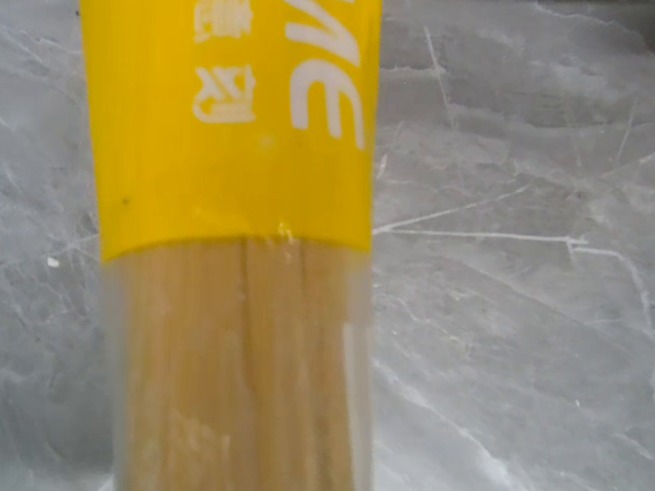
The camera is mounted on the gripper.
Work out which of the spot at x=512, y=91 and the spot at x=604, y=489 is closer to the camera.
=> the spot at x=604, y=489
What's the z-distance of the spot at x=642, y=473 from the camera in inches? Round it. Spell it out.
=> eight inches
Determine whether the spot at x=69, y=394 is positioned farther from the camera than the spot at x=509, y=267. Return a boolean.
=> false
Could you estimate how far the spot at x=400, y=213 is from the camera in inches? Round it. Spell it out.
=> nine inches
